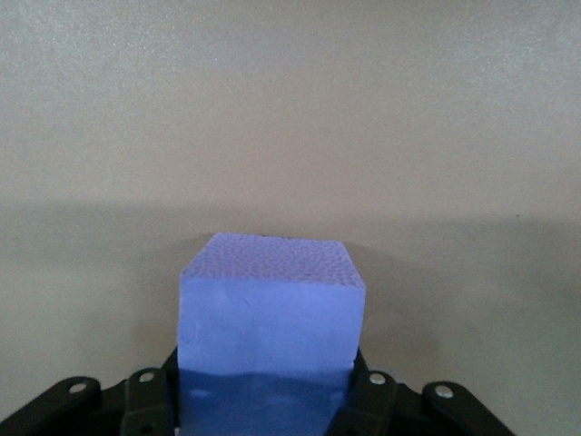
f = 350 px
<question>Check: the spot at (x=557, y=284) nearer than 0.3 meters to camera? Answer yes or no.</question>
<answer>Yes.</answer>
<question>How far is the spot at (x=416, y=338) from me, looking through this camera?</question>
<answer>0.190 meters.</answer>
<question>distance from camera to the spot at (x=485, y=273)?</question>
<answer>0.183 meters.</answer>
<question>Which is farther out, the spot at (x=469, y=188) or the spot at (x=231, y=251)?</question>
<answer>The spot at (x=469, y=188).</answer>
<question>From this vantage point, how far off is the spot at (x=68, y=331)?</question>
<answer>0.188 meters.</answer>
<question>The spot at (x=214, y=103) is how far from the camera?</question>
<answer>0.165 meters.</answer>
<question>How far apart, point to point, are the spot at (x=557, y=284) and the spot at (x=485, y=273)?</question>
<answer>0.040 meters.</answer>
